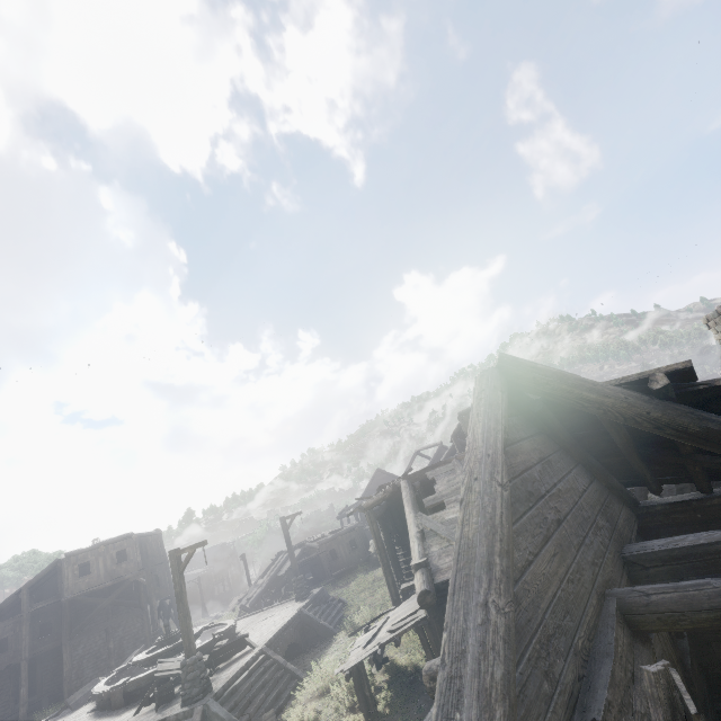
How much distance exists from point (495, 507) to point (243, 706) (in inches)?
566

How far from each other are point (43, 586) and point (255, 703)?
3242cm

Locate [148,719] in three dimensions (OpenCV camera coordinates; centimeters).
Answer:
(-716, 1209, 1215)

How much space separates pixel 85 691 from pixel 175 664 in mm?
7843

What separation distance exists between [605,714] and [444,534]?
9714 mm

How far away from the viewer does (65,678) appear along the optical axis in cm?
2531

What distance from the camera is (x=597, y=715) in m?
2.75

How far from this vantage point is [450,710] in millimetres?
2006

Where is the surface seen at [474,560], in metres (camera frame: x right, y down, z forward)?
(0.86, 1.50, 2.71)

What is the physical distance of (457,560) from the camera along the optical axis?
9.26 ft

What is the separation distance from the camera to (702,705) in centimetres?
583

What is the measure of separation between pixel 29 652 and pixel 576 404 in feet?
134

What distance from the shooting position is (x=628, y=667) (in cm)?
351

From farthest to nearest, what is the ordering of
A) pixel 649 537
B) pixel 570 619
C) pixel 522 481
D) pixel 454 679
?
pixel 649 537, pixel 522 481, pixel 570 619, pixel 454 679

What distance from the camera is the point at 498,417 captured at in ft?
13.7

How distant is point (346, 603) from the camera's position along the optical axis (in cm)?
2172

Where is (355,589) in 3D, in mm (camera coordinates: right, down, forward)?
(-356, 16107, 25328)

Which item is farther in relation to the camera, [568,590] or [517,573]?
[568,590]

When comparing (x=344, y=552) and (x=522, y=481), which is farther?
(x=344, y=552)

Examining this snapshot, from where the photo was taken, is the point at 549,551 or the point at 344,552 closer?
the point at 549,551

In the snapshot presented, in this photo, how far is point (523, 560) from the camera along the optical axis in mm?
3439

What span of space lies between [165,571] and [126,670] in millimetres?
14975

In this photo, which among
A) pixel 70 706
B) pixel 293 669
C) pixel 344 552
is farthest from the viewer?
pixel 344 552
